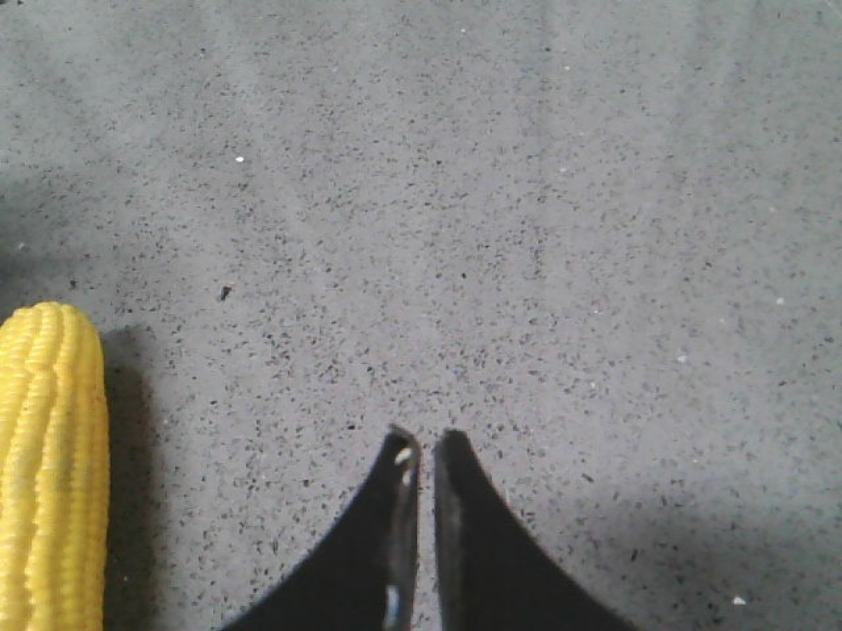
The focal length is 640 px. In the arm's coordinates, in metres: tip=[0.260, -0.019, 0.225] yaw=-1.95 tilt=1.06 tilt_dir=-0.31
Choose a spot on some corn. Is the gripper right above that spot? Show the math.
Corn: at (54, 414)
Where the gripper would land: (476, 627)
Error right in the image ~ -0.133 m
Error up in the image ~ 0.062 m
Image right, in the arm's axes = (cos(yaw), sin(yaw)) = (cos(-1.95), sin(-1.95)) = (-0.370, -0.929)
Image up, in the arm's axes = (-sin(yaw), cos(yaw)) = (0.929, -0.370)
Move = error right * image right + error up * image up = -0.133 * (-0.370, -0.929) + 0.062 * (0.929, -0.370) = (0.107, 0.101) m
New position = tip + move = (0.260, -0.019) + (0.107, 0.101) = (0.367, 0.082) m
Length of the move = sqrt(0.107**2 + 0.101**2) = 0.147 m
Lined up (within 0.02 m)? 0.147 >= 0.02, so no
